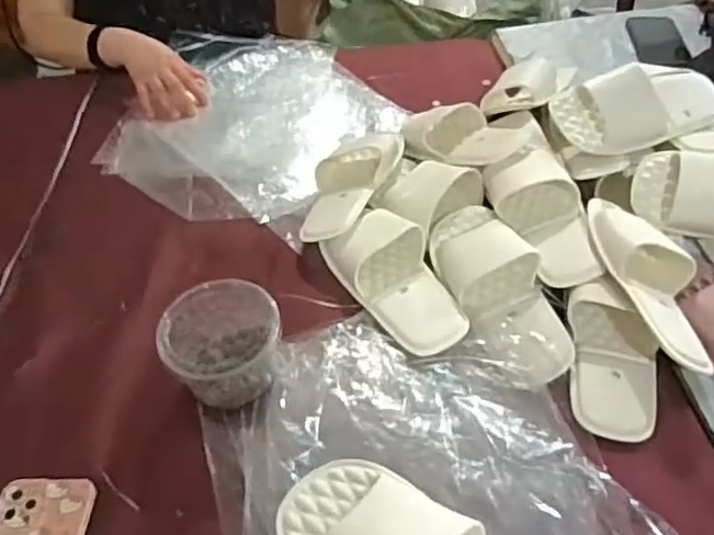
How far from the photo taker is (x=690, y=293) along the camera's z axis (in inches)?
27.30

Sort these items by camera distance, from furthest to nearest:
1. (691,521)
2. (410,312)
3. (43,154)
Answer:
(43,154)
(410,312)
(691,521)

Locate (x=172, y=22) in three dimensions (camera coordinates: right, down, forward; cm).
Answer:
(-31.8, -42.6, 112.5)

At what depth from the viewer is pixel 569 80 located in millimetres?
934

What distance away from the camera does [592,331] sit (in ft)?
2.245

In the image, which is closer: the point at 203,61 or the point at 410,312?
the point at 410,312

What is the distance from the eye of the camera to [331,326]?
0.714 meters

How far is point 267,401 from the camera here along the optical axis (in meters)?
0.652

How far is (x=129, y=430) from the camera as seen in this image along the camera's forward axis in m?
0.659

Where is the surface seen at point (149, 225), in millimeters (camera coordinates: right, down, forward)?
(-257, -55, 823)

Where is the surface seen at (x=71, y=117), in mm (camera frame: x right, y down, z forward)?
(-418, -222, 966)

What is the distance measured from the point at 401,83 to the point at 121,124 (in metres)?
0.421

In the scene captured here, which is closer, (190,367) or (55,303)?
(190,367)

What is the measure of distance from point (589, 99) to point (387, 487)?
1.725 ft

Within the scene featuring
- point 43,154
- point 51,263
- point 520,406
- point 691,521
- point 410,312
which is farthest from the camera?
point 43,154

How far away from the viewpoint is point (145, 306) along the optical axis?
738 mm

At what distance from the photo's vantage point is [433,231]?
760 millimetres

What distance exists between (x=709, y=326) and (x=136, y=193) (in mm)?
690

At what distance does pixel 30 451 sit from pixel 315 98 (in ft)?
1.986

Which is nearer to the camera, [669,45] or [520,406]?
[520,406]

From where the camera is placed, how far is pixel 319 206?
0.801 meters

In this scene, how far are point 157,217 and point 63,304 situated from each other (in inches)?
6.16

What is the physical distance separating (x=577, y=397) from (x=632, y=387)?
0.175 feet
